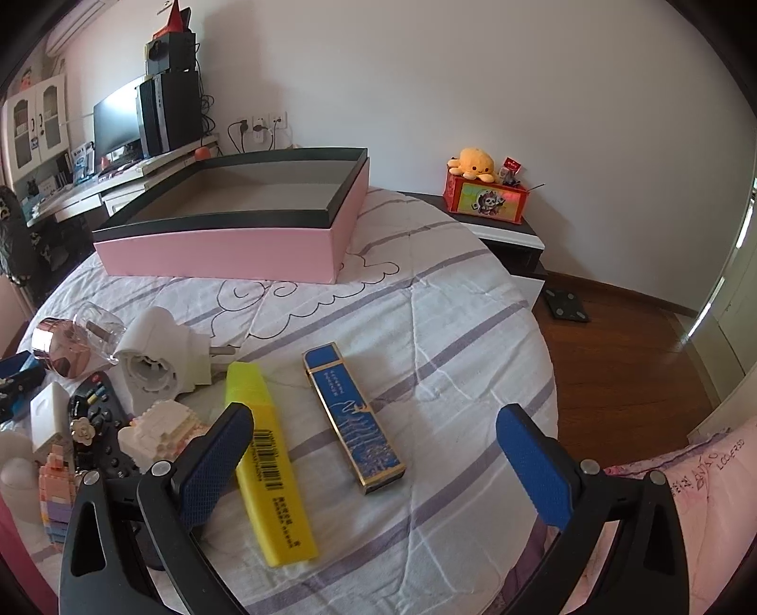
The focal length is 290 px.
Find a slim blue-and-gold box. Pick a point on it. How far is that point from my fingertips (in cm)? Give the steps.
Where the fingertips would meet: at (375, 404), depth: about 12.9 cm
Slim blue-and-gold box: at (374, 460), depth: about 11.3 cm
Ahead = object depth - fingertip depth = 11.3 - 12.9 = -1.6 cm
Right of the fingertips: about 0.0 cm
Down from the fingertips: about 2.0 cm
Total distance = sqrt(ahead^2 + right^2 + down^2) = sqrt((-1.6)^2 + 0.0^2 + 2.0^2) = 2.6 cm
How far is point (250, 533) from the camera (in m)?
0.093
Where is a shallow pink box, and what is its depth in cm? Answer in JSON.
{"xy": [259, 214], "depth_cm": 18.6}
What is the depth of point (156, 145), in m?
0.784
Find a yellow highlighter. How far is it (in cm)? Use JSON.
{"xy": [266, 479], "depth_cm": 10.1}
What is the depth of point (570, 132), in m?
0.909
